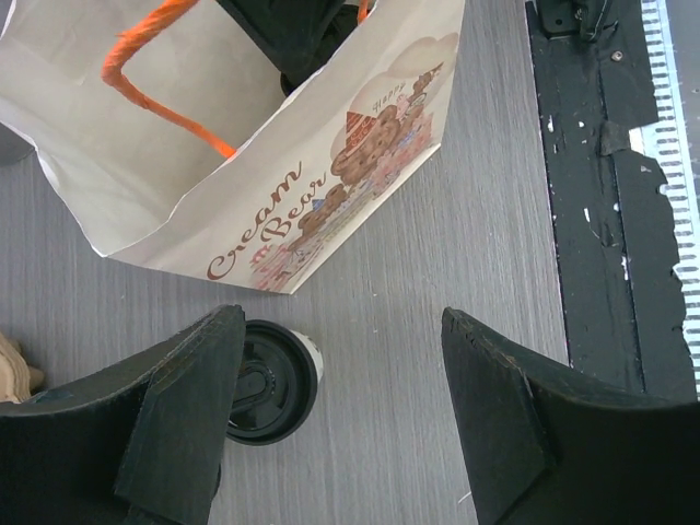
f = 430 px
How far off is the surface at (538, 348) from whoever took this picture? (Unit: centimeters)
Its depth is about 40 cm.
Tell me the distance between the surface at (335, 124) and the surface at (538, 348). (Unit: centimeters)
Looks like 30 cm.
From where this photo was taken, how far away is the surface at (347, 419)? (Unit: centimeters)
About 41 cm from the camera.
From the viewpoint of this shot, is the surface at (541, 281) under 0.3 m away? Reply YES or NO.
NO
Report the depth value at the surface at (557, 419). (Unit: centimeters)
The surface at (557, 419) sits about 7 cm away.
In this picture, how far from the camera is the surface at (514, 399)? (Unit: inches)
About 3 in.
